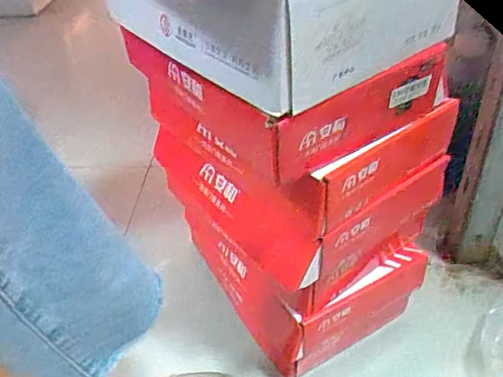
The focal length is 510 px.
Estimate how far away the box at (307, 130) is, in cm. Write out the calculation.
Edges: (130, 61), (443, 75)
Actual size ≈ 26.4 cm
Apparent size = √((443 − 130)² + (75 − 61)²) = 313 px
Depth = focal length × actual size ÷ apparent size = 510 × 26.4 ÷ 313 = 43.0 cm
